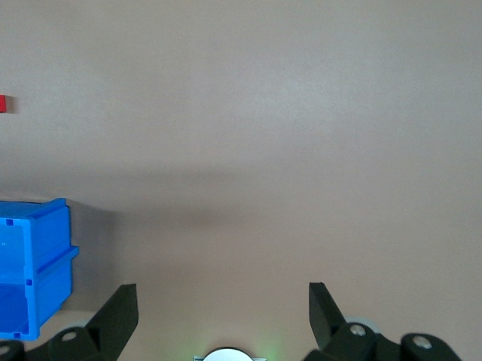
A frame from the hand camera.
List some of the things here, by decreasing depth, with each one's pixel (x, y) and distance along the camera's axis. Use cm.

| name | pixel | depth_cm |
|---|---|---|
| red block | [3, 106] | 62.9 |
| blue plastic bin | [37, 253] | 56.6 |

